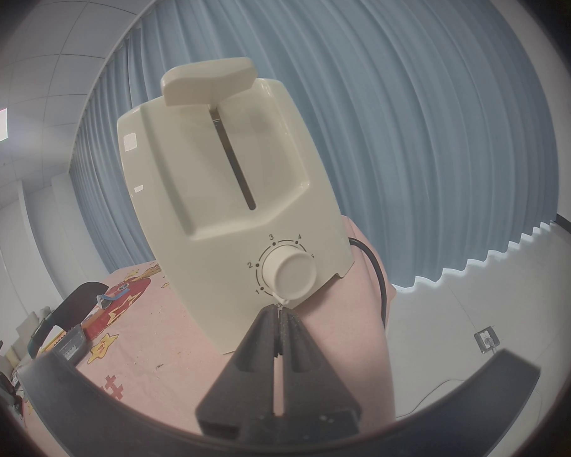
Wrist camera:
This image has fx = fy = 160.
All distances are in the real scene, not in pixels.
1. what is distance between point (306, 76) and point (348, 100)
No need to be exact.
20 cm.
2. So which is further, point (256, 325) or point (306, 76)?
Point (306, 76).
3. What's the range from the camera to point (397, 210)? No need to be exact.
70 cm.
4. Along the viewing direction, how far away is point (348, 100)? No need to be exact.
53 cm.
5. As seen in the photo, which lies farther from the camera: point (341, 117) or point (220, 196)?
Point (341, 117).
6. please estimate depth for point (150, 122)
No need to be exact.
6 cm.
